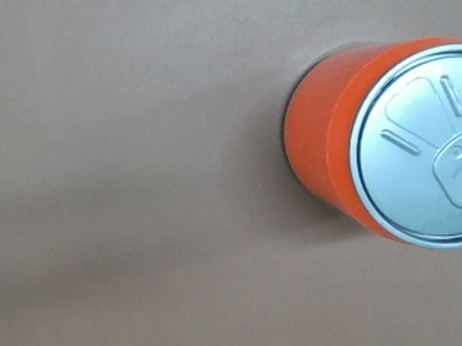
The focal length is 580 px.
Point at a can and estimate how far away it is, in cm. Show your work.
Location: (424, 137)
Edge pixels: (420, 39), (420, 245)
Size in the image = 245 − 39 = 206 px
Real size ≈ 16.7 cm
Depth = focal length × real size / size in the image = 580 × 16.7 / 206 = 47.0 cm
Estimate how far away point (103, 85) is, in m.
0.646
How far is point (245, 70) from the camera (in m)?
0.642
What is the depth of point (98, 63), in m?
0.642
